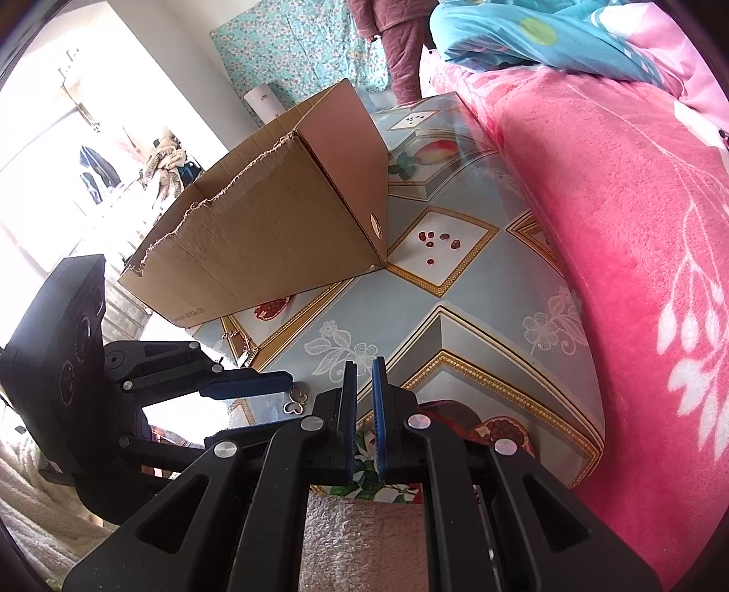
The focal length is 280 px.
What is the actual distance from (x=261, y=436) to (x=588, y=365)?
6.09 inches

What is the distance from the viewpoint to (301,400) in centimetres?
16.8

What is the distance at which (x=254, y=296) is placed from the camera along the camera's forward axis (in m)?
0.24

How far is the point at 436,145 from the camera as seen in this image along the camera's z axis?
10.78 inches

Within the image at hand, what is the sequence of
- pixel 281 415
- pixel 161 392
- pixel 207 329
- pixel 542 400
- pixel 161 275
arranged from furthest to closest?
pixel 207 329 > pixel 161 275 > pixel 281 415 > pixel 161 392 > pixel 542 400

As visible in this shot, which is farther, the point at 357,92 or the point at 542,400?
the point at 357,92

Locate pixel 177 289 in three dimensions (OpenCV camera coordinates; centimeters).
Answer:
(-18.7, -1.2, 24.2)

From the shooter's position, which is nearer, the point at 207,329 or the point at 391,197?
the point at 391,197

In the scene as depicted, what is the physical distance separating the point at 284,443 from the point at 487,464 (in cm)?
5.8

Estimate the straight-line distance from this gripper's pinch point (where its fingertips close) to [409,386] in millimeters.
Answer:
27

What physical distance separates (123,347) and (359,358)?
16.0 centimetres

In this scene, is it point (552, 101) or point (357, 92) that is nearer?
point (552, 101)

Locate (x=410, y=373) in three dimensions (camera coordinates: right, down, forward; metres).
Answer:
(0.026, 0.039, 0.143)

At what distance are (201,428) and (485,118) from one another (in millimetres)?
464

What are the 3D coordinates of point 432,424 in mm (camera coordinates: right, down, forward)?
(22, 38, 78)

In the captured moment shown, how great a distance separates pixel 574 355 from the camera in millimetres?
112

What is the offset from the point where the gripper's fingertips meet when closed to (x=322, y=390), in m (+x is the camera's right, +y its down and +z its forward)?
(-0.025, 0.019, 0.036)

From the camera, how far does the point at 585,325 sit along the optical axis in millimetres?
124

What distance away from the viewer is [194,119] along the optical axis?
4.393 ft

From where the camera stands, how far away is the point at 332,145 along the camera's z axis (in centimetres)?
15.8

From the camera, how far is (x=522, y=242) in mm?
161

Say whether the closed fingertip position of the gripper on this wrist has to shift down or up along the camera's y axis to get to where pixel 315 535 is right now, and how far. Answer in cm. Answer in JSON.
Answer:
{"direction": "down", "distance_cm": 10.5}

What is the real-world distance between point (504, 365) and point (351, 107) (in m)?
0.26

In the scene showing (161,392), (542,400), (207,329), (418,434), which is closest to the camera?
(418,434)

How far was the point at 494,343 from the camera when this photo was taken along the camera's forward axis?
0.13m

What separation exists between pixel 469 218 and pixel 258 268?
165mm

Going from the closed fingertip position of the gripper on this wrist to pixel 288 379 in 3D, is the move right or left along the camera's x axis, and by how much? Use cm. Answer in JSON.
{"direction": "left", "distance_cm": 4.8}
